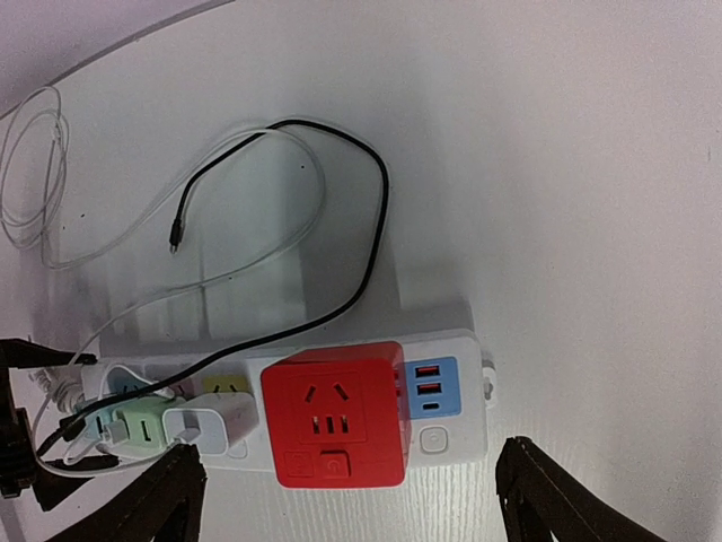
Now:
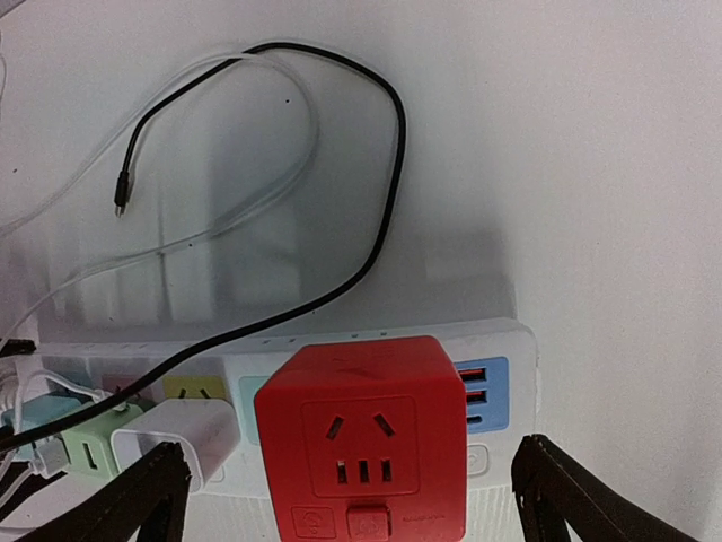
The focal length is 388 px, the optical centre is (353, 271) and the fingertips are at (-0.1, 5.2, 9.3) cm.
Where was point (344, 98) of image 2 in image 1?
[344, 166]
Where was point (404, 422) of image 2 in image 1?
[354, 390]
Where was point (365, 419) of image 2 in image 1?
[329, 388]
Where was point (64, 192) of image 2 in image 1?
[125, 236]
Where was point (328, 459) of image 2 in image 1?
[307, 416]
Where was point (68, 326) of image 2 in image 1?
[125, 344]
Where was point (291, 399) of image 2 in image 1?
[282, 374]
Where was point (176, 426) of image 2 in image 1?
[210, 405]
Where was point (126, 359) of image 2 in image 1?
[175, 365]
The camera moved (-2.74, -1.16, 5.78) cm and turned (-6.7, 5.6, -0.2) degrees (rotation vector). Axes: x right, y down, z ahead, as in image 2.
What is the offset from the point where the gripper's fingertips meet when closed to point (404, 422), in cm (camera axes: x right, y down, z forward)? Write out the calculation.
Match in image 1: (354, 390)
Lens distortion: small
Corrected for the turn = (354, 390) rotated by (6.7, -5.6, 0.2) degrees = (316, 342)
Disparity in x = 316 - 404 = -88 px
Pixels from centre = 316 - 353 = -37 px
Depth = (focal length · move right - pixels from centre · move ahead) / disparity = (388 · (-2.74) - (-37) · 5.78) / (-88) = (-1063.12 - (-213.86)) / (-88) = -849.26 / (-88) = 9.7 cm
Right of the camera ≈ 1.3 cm
Down from the camera ≈ 4.0 cm
From the fingertips = (right, down, depth) - fingertips = (1.3, 4.0, 9.7) - (-0.1, 5.2, 9.3) = (1.4, -1.2, 0.4) cm
Between the fingers? maybe
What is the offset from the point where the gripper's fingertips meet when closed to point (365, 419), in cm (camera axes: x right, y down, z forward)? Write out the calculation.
Match in image 1: (329, 388)
Lens distortion: small
Corrected for the turn = (329, 388) rotated by (6.7, -5.6, 0.2) degrees = (291, 341)
Disparity in y = 341 - 419 = -78 px
Pixels from centre = 341 - 271 = 70 px
Depth = (focal length · move down - pixels from centre · move ahead) / disparity = (388 · (-1.16) - 70 · 5.78) / (-78) = (-450.08 - 404.6) / (-78) = -854.68 / (-78) = 11.0 cm
Right of the camera ≈ 0.4 cm
Down from the camera ≈ 4.4 cm
From the fingertips = (right, down, depth) - fingertips = (0.4, 4.4, 11.0) - (-0.1, 5.2, 9.3) = (0.5, -0.8, 1.7) cm
Between the fingers? no
